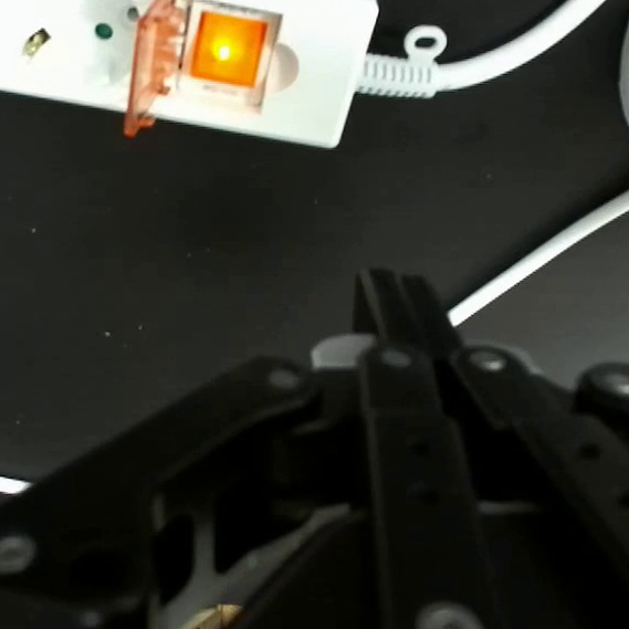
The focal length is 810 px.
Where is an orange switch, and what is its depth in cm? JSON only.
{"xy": [229, 45], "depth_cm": 23.9}
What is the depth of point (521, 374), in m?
0.126
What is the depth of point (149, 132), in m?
0.296
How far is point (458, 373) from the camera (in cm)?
12.5
